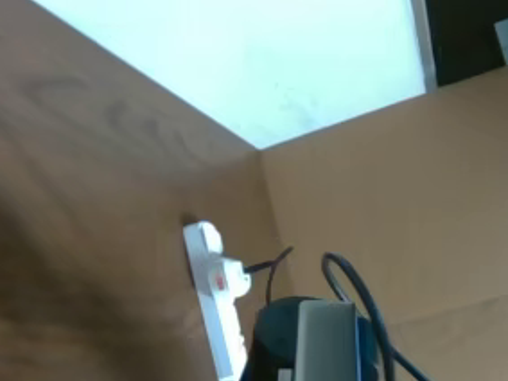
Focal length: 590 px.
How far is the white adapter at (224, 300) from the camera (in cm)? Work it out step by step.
True size ≈ 6.0 cm
Opposite edges: (199, 306), (243, 296)
Apparent size = sqrt((243 - 199)^2 + (306 - 296)^2) = 45 px
Distance from the camera = focal length * true size / apparent size = 590 * 6.0 / 45 = 78.7 cm
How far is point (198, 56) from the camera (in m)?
0.78
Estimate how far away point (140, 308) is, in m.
0.61
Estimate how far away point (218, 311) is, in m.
0.75
